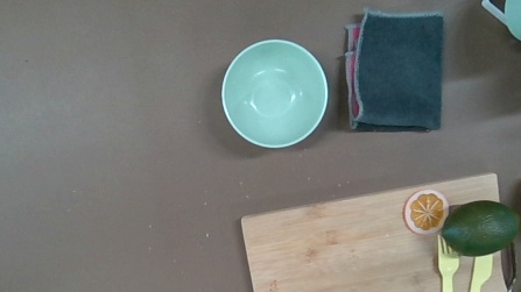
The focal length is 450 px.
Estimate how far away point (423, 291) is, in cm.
58.5
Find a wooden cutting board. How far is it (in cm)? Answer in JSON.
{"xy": [347, 280], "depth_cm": 58.2}
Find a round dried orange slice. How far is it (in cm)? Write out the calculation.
Location: (427, 207)
Edge pixels: (403, 212), (448, 212)
Span in pixels = 448 - 403 = 45 px
True span ≈ 5.6 cm
Distance from the camera = focal length · true span / span in pixels = 450 · 5.6 / 45 = 56.0 cm
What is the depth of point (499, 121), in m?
0.565
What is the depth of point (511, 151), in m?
0.571
